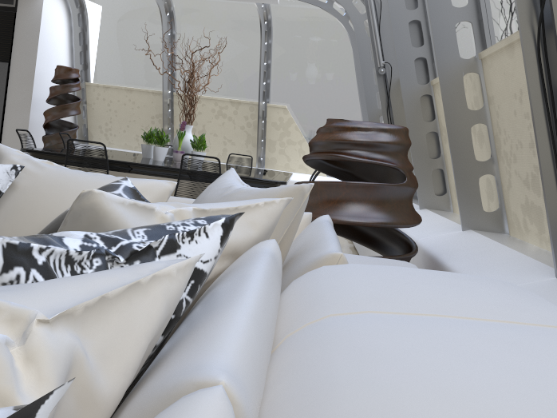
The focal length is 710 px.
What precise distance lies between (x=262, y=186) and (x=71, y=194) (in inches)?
181

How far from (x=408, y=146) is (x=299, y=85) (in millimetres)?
7410

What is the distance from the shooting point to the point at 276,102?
10731 millimetres

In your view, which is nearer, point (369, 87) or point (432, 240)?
point (432, 240)

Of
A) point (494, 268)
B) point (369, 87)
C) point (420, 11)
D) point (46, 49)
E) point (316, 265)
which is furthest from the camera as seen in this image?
point (46, 49)

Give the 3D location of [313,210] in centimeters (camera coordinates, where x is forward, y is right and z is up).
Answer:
(321, 16, -1)

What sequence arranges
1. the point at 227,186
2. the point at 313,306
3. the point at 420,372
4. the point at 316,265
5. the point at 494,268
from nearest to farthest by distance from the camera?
1. the point at 420,372
2. the point at 313,306
3. the point at 316,265
4. the point at 227,186
5. the point at 494,268

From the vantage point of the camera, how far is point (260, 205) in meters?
1.51

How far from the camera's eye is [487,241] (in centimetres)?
353

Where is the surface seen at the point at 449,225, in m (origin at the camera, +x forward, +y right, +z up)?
(4.36, 1.07, -0.10)

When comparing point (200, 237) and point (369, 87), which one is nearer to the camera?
point (200, 237)

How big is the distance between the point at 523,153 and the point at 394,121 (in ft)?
11.7

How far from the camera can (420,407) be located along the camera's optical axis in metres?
0.62

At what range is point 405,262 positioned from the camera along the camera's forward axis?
8.95 feet

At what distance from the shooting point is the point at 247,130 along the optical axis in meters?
10.9

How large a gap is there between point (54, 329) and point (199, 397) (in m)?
0.16

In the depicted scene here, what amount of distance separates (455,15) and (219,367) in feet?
12.1

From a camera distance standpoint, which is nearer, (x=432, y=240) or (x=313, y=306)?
(x=313, y=306)

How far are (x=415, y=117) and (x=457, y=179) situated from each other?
160 cm

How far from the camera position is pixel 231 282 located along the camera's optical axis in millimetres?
1044

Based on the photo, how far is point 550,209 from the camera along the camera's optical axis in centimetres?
248

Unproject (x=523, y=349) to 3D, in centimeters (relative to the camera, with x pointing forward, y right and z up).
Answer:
(82, 29, -16)

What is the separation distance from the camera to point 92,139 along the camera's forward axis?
466 inches
